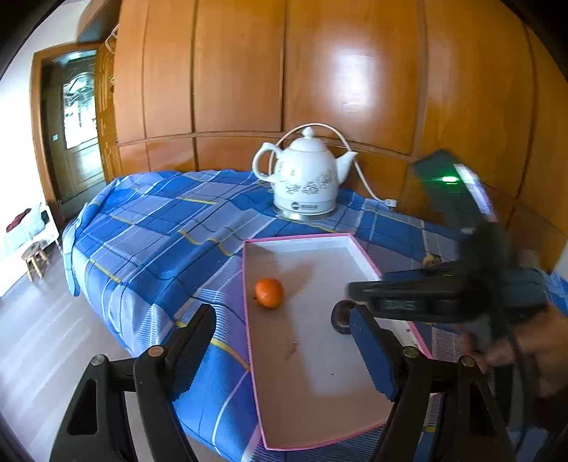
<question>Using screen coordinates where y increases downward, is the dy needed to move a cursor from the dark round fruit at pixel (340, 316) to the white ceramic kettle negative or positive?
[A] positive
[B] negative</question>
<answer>[B]</answer>
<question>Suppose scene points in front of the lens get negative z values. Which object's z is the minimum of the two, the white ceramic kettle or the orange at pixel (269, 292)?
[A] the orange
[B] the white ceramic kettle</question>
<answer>[B]</answer>
